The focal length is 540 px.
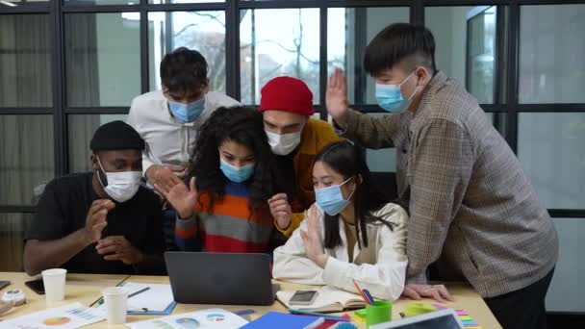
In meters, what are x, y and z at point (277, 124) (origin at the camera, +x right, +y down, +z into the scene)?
(-0.06, -0.16, 2.24)

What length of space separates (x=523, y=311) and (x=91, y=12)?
102 inches

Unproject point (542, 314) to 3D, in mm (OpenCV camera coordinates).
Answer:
(941, 564, 2049)

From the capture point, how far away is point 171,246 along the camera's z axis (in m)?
2.46

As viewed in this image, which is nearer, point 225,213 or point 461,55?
point 225,213

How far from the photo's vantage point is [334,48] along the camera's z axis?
2.89 meters

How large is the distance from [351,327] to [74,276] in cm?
120

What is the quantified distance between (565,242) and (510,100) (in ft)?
2.72

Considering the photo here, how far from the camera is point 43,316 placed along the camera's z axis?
168 cm

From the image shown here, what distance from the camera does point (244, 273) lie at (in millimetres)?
1693

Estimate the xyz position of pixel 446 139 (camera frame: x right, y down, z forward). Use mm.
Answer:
(496, -82, 1746)

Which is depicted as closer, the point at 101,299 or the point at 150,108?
the point at 101,299

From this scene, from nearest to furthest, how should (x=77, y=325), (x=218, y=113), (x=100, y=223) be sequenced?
(x=77, y=325)
(x=100, y=223)
(x=218, y=113)

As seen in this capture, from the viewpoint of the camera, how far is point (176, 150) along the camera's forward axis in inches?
101

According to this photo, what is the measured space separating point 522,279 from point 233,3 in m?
1.93

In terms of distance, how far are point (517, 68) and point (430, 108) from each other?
1249 mm

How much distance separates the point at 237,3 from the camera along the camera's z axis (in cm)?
287

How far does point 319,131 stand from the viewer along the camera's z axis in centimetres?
241

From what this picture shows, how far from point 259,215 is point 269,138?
1.09ft

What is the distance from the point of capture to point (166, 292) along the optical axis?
6.17 ft

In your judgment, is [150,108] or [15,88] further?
[15,88]

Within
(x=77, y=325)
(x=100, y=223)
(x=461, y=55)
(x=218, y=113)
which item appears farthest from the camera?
(x=461, y=55)

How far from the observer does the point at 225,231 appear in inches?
89.8
